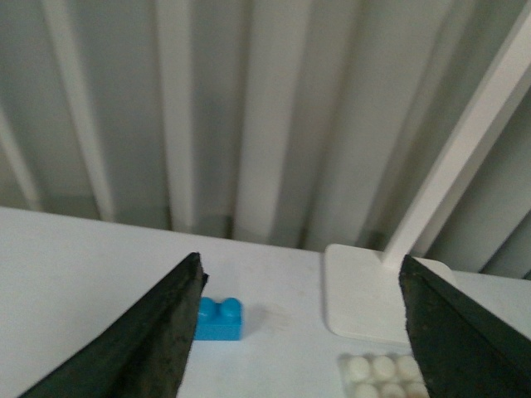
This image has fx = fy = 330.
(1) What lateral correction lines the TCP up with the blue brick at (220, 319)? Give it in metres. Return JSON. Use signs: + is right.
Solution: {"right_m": -0.065}
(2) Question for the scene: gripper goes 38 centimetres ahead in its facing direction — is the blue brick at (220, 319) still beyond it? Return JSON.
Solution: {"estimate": false}
